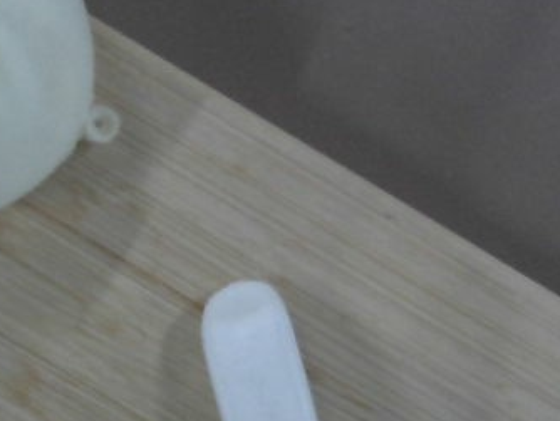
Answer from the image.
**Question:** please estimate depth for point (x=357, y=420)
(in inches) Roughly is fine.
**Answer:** Roughly 6 inches.

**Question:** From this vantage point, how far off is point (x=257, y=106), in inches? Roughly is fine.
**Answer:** Estimated at 7 inches.

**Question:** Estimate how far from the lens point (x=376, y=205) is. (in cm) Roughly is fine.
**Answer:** The camera is 15 centimetres from point (x=376, y=205).

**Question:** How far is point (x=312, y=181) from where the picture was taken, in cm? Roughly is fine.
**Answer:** Roughly 15 centimetres from the viewpoint.

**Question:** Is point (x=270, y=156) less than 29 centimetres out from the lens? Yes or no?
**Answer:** Yes

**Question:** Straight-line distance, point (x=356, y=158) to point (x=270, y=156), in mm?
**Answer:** I get 23 millimetres.

